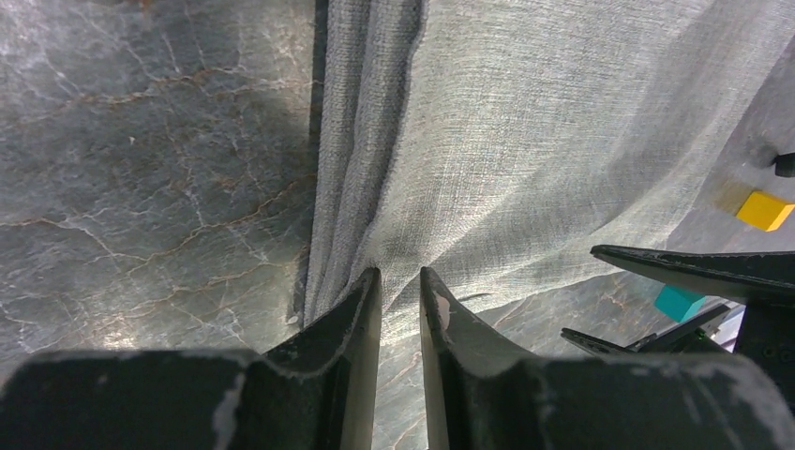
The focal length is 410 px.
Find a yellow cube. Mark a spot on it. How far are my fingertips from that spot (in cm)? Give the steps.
Where the fingertips would meet: pixel (398, 277), depth ≈ 14.9 cm
Yellow cube: pixel (766, 210), depth ≈ 33.5 cm
Ahead = object depth - fingertip depth = 33.5 - 14.9 = 18.6 cm
Right of the fingertips ≈ 30.5 cm
Down from the fingertips ≈ -3.2 cm
Total distance = sqrt(ahead^2 + right^2 + down^2) = sqrt(18.6^2 + 30.5^2 + (-3.2)^2) = 35.9 cm
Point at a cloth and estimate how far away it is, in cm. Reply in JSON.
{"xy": [531, 119], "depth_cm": 15.0}
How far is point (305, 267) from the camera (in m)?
0.140
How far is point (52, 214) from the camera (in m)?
0.093
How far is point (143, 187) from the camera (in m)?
0.100
